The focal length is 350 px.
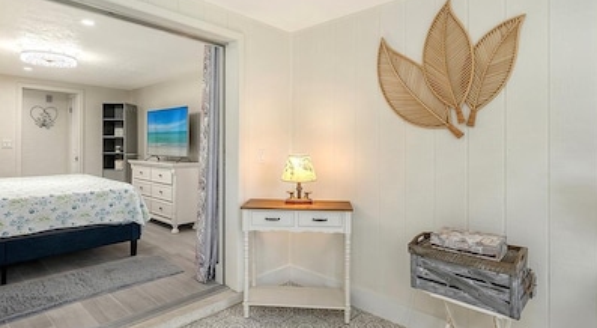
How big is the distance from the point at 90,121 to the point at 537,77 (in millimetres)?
6533

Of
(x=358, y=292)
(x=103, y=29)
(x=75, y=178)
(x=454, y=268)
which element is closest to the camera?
(x=454, y=268)

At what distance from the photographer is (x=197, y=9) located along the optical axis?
7.93ft

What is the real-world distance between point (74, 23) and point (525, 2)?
3534mm

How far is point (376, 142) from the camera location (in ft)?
8.38

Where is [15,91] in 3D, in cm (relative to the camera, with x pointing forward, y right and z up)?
(534, -436, 114)

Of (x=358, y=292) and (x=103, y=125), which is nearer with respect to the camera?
(x=358, y=292)

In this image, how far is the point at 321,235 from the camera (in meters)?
2.95

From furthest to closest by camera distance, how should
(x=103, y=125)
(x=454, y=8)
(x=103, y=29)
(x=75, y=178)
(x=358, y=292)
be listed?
1. (x=103, y=125)
2. (x=75, y=178)
3. (x=103, y=29)
4. (x=358, y=292)
5. (x=454, y=8)

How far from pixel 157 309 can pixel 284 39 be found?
235 cm

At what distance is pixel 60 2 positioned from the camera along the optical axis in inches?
77.8

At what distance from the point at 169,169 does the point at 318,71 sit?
9.75 ft

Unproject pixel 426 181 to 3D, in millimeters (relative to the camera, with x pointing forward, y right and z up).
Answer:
(2314, 851, -108)

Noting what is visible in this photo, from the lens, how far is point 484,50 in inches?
79.5

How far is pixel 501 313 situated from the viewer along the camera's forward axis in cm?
165

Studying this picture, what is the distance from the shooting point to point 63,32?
3354mm

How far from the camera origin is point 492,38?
1988mm

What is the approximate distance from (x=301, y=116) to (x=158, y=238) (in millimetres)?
2688

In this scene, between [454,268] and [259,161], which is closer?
[454,268]

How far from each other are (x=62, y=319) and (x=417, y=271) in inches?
94.3

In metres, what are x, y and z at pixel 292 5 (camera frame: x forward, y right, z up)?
(2.50, -0.04, 1.17)

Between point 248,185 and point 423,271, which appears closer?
point 423,271

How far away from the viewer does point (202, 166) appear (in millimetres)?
3047
